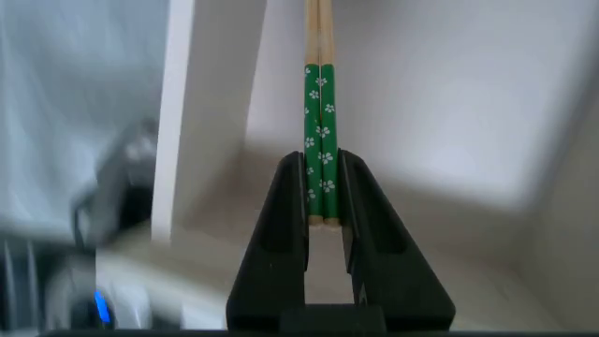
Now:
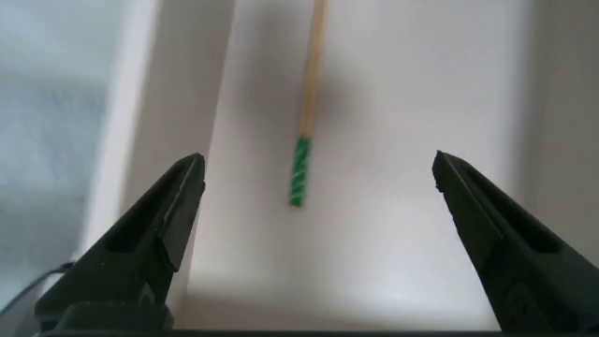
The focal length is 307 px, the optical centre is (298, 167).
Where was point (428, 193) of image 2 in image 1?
[481, 60]
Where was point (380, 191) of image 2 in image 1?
[430, 55]
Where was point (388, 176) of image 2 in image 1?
[442, 39]
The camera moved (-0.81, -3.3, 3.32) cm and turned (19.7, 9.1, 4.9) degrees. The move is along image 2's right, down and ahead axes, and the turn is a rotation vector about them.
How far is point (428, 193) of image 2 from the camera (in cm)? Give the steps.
Match in image 1: (481, 60)
Lens distortion: small
With the camera's turn undone = (481, 60) rotated by (-19.7, -9.1, -4.9) degrees = (407, 162)
Parallax in y = 162 − 193 = -31 px
Pixels from centre = 162 − 167 = -5 px
Depth = (focal length × move down − pixels from centre × move ahead) / parallax = (307 × (-3.3) − (-5) × 3.32) / (-31) = (-1013.1 − (-16.6)) / (-31) = -996.5 / (-31) = 32.1 cm
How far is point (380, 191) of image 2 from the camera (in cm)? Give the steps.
Match in image 1: (430, 55)
Lens distortion: small
With the camera's turn undone = (430, 55) rotated by (-19.7, -9.1, -4.9) degrees = (364, 160)
Parallax in y = 160 − 191 = -31 px
Pixels from centre = 160 − 167 = -7 px
Depth = (focal length × move down − pixels from centre × move ahead) / parallax = (307 × (-3.3) − (-7) × 3.32) / (-31) = (-1013.1 − (-23.24)) / (-31) = -989.86 / (-31) = 31.9 cm
